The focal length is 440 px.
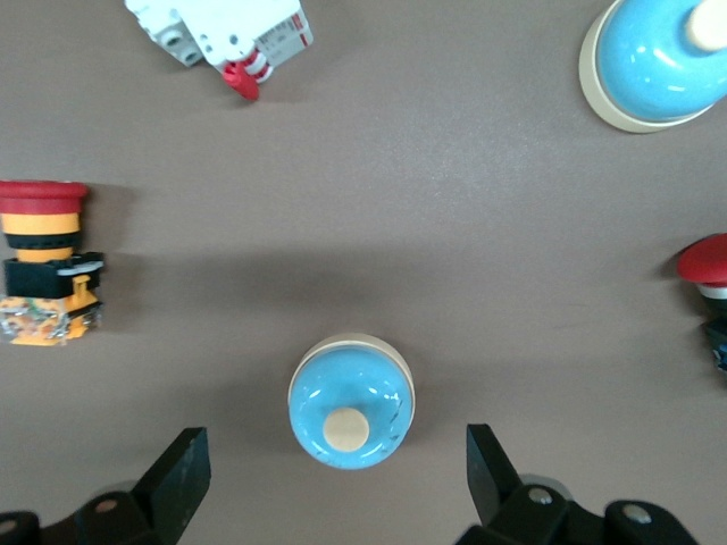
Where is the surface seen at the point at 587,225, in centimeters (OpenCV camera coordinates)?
(10.8, -2.4, 21.4)

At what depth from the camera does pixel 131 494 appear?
11.2cm

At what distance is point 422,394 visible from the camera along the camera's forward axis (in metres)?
0.229

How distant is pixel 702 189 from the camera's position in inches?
8.25

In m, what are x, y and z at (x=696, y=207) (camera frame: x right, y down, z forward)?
(0.160, -0.033, 0.211)

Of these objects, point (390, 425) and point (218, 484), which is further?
point (218, 484)

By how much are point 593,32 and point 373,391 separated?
0.190 metres

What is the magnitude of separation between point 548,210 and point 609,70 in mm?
64

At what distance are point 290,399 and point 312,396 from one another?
16 mm

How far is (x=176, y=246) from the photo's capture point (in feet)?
0.730

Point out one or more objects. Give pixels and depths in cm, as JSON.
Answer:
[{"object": "blue bell", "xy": [351, 403], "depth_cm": 19.4}]

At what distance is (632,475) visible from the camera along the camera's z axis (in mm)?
229

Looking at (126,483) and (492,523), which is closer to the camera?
(492,523)

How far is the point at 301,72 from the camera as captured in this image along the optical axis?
210 millimetres

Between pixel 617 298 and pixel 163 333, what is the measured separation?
9.15 inches

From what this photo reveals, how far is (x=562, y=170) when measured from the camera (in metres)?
0.211

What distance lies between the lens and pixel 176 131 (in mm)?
215

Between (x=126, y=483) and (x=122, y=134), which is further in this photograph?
(x=126, y=483)
